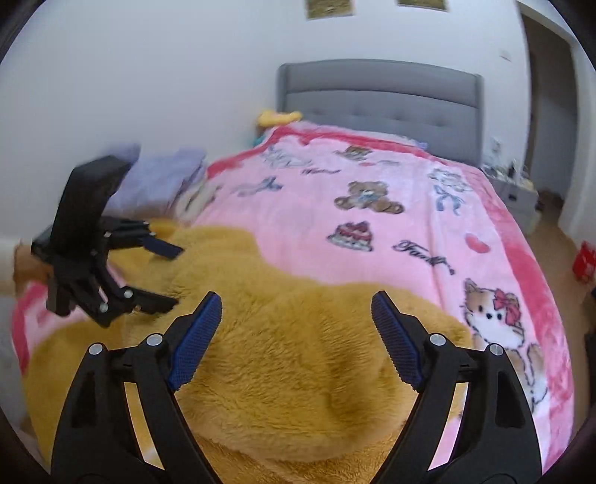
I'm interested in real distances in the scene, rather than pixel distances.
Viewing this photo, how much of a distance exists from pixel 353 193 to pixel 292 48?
1613 mm

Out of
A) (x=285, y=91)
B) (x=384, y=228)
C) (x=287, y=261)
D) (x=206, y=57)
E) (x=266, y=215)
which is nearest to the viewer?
(x=287, y=261)

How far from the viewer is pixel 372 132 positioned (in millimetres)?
1238

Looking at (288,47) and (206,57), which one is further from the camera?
(288,47)

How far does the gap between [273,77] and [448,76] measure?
1.278 meters

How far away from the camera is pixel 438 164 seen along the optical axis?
896 mm

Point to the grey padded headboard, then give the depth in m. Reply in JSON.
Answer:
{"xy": [380, 97], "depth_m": 1.256}

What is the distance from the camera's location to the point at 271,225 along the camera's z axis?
1.709ft

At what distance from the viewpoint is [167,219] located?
475mm

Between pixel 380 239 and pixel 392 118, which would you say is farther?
pixel 392 118

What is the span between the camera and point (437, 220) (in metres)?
0.491

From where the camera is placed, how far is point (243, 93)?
124.1 cm

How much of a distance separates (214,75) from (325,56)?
92.3 cm

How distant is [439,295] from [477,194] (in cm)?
61.5

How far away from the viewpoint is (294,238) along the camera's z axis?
0.470 m

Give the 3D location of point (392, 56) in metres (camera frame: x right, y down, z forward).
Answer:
(0.685, -1.273, 1.156)

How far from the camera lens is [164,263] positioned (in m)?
0.253

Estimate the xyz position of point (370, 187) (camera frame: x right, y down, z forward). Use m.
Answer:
(0.230, -0.147, 0.673)
